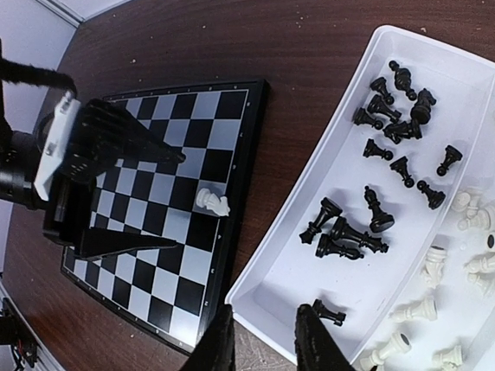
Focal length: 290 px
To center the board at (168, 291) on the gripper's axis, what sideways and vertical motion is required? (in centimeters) left 9.2 centimeters, down 13.4 centimeters
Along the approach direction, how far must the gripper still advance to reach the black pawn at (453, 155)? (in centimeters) 11.6 centimeters
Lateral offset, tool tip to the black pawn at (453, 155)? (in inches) right 5.7 inches
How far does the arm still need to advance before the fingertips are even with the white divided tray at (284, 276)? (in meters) 0.112 meters
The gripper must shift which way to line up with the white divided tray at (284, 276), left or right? right
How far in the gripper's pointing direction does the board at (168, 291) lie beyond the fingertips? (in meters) 0.124 meters
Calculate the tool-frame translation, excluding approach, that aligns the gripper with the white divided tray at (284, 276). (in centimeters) right 1.8 centimeters, down 9.4 centimeters
